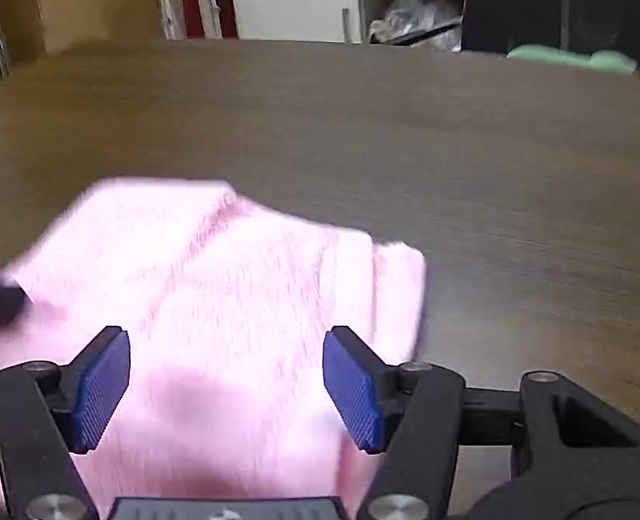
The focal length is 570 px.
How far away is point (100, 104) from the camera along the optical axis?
51.5 cm

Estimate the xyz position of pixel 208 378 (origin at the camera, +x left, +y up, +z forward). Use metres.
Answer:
(0.037, -0.041, 0.195)

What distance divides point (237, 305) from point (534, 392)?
0.154 meters

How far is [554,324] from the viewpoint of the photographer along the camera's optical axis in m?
0.242

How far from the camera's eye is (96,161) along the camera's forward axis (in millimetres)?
410

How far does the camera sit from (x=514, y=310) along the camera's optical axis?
253mm

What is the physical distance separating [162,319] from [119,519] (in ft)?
0.550

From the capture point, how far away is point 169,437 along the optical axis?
0.174 meters

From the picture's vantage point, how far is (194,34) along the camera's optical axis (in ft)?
6.136

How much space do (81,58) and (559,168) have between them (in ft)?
2.008

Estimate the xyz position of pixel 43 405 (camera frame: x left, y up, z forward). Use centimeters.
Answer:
(4.2, -2.3, 8.0)

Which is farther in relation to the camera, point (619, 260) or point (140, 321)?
point (619, 260)

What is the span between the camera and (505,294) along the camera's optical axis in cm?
26.2

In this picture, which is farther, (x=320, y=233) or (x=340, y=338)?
(x=320, y=233)

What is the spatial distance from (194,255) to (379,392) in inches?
6.59

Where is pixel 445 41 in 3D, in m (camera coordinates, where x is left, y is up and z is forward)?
(-0.356, 0.583, 1.482)

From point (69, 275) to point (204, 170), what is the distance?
157 millimetres

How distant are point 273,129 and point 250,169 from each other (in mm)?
65

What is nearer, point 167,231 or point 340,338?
point 340,338

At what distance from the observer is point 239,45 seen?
65.1cm

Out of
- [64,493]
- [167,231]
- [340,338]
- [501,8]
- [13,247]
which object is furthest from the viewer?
[501,8]

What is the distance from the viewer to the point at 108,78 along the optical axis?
1.948ft

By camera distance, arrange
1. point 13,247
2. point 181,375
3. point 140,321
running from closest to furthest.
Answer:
point 181,375 → point 140,321 → point 13,247
